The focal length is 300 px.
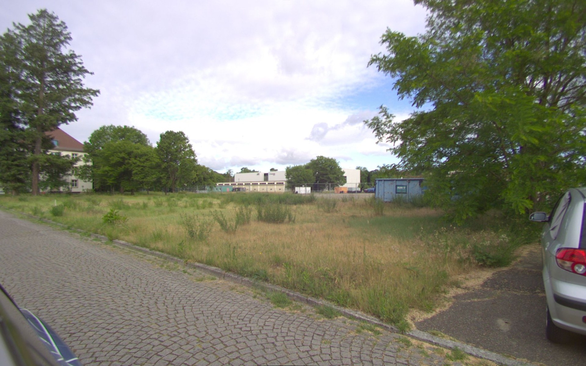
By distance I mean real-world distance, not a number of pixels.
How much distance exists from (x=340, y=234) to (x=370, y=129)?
11.3 feet

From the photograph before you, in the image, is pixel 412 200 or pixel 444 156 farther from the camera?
pixel 412 200

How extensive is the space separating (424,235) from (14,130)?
6166cm

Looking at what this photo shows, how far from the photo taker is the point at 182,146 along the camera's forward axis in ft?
177

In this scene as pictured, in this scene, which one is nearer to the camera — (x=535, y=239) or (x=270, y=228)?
(x=535, y=239)

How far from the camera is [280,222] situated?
1221 cm

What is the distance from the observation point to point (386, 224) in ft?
32.6

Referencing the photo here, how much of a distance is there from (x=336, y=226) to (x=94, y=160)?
81.5 metres

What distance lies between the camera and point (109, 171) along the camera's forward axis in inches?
2383

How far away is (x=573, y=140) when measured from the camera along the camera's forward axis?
19.4ft

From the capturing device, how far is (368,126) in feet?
31.8

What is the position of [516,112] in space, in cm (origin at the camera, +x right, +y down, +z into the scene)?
(408, -121, 544)

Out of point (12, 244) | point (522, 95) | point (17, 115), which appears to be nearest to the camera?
point (522, 95)

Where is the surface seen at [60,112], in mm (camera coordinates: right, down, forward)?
(-36948, -10893, 49310)

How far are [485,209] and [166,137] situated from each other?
51.9 m

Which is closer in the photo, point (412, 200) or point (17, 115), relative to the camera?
point (412, 200)

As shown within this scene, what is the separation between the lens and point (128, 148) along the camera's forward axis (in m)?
62.0

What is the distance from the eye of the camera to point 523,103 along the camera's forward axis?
5.47 metres

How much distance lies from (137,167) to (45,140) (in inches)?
576

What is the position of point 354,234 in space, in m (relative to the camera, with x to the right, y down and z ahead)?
(1.93, 1.50, 8.91)

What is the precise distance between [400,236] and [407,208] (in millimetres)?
8838

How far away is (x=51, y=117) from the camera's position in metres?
49.4

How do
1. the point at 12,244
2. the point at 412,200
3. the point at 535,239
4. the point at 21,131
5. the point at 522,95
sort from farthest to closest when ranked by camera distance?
the point at 21,131 → the point at 412,200 → the point at 12,244 → the point at 535,239 → the point at 522,95
